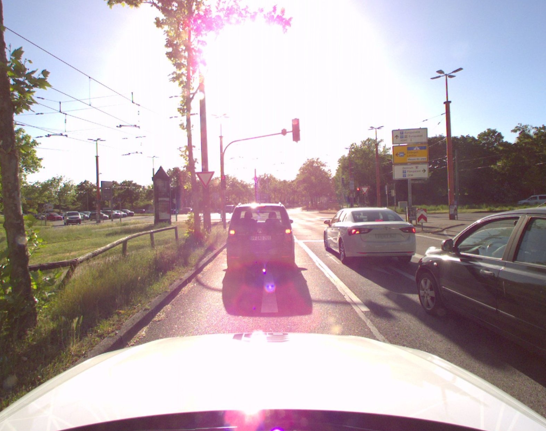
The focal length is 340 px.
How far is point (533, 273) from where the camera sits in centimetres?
298

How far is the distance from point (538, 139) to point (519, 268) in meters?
76.7

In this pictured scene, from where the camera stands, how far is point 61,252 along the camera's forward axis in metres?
11.6

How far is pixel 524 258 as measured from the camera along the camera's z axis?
3501mm

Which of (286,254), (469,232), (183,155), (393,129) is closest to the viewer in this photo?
(469,232)

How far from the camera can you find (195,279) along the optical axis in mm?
7135

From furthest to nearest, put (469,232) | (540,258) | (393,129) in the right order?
(393,129) > (469,232) > (540,258)

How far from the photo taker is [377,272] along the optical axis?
7.84 metres

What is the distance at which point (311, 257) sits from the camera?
10000 mm

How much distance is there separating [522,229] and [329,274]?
4666 millimetres

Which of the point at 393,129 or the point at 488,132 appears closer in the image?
the point at 393,129

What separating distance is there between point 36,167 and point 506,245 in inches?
1359

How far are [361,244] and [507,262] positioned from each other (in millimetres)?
4955

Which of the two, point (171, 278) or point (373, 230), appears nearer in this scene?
point (171, 278)

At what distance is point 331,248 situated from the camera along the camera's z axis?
467 inches

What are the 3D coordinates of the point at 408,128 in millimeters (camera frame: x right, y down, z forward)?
(8856, -5717, 22687)

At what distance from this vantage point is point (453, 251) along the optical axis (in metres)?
4.38

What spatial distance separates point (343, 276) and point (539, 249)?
13.7 feet

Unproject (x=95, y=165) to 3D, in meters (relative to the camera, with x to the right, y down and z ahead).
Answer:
(-27.06, -7.52, 49.68)

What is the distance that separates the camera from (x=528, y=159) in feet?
207

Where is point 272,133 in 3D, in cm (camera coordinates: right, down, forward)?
(-9, -417, 1740)

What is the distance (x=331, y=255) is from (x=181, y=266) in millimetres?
4829
